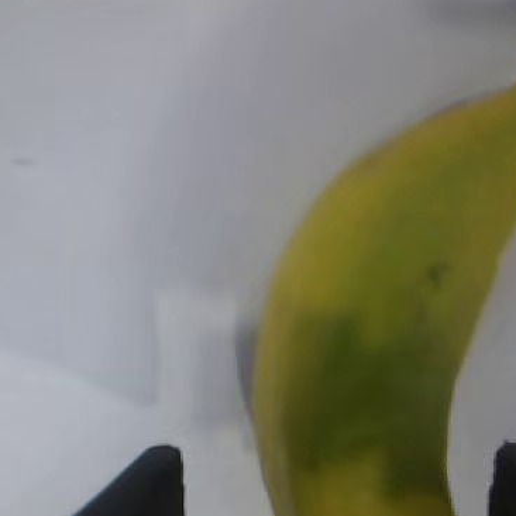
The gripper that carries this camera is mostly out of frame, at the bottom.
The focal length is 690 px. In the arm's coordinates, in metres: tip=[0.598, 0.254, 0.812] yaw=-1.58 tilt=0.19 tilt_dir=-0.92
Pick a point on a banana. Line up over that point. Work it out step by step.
Banana: pixel (384, 278)
Going straight down, the gripper lands at: (340, 494)
Gap right in the image ≈ 0.007 m
Gap up in the image ≈ 0.038 m
Image right, in the arm's axes = (cos(yaw), sin(yaw)) = (cos(-1.58), sin(-1.58)) = (-0.009, -1.000)
Image up, in the arm's axes = (-sin(yaw), cos(yaw)) = (1.000, -0.009)
Move = gap right * image right + gap up * image up = 0.007 * (-0.009, -1.000) + 0.038 * (1.000, -0.009) = (0.038, -0.007) m
Goal = tip + move = (0.598, 0.254) + (0.038, -0.007) = (0.636, 0.247) m
Length of the move = sqrt(0.038^2 + (-0.007)^2) = 0.039 m
Lined up to begin with (within 0.02 m)? 0.039 >= 0.02, so no
